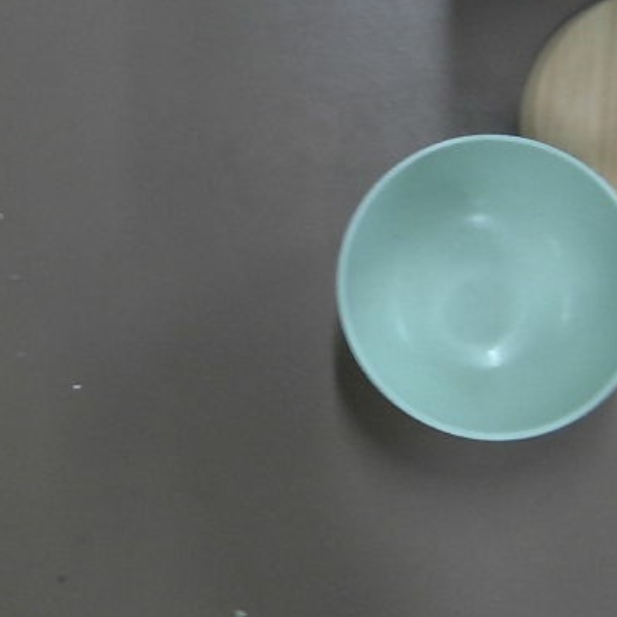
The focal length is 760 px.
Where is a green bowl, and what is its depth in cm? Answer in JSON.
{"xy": [494, 292], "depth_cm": 37.8}
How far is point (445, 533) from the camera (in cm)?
36.6
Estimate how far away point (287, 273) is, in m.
0.392
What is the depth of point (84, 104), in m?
0.413
